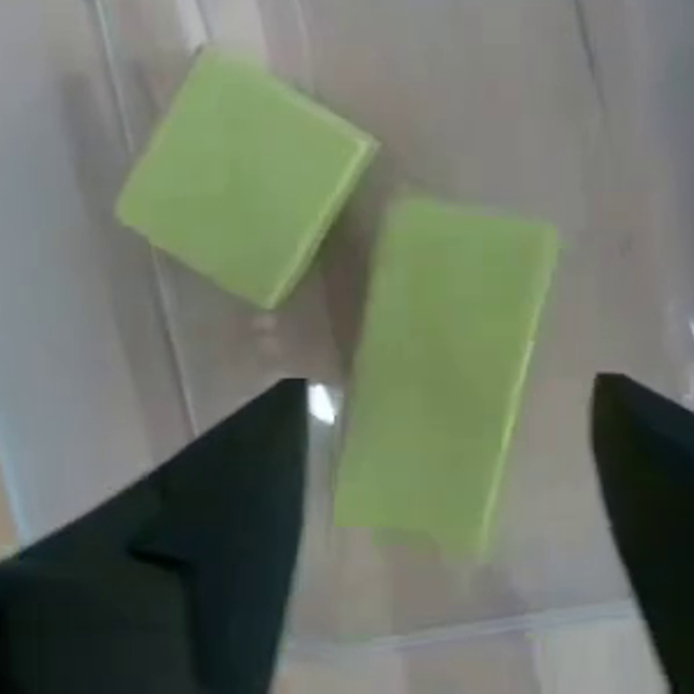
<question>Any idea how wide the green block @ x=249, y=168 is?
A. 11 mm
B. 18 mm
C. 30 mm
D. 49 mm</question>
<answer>C</answer>
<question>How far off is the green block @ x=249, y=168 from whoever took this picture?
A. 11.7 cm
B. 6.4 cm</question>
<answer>A</answer>
